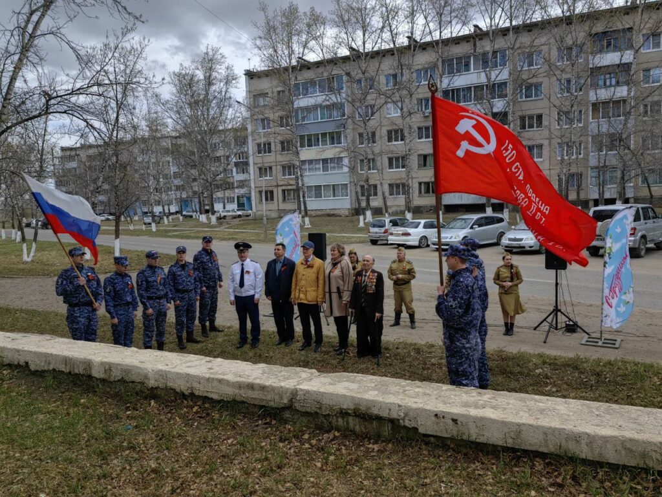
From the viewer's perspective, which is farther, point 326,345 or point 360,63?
point 360,63

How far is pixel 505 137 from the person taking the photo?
5625 millimetres

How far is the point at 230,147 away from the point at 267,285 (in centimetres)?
4012

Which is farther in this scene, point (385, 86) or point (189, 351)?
point (385, 86)

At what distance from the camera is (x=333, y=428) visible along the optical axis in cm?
426

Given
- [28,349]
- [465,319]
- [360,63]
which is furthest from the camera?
[360,63]

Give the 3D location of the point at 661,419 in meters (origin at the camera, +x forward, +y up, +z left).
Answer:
(3.46, -1.22, -2.36)

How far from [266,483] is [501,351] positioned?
15.3ft

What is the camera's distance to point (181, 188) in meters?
64.6

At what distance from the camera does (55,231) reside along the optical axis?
7746 millimetres

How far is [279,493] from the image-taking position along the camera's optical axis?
3482 millimetres

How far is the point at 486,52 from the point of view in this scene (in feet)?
134

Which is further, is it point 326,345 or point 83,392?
point 326,345

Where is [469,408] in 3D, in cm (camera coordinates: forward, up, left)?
(379, -125, -108)

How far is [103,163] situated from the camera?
21594 mm

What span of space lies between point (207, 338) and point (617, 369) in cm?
653

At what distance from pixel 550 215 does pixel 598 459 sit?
3.29 meters

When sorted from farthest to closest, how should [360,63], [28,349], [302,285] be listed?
[360,63] > [302,285] > [28,349]

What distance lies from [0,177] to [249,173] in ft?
142

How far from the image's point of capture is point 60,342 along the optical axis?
6465mm

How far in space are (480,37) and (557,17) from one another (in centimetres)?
1117

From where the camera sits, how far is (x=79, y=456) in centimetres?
413

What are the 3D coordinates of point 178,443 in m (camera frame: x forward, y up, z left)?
(4.35, -1.75, 1.37)
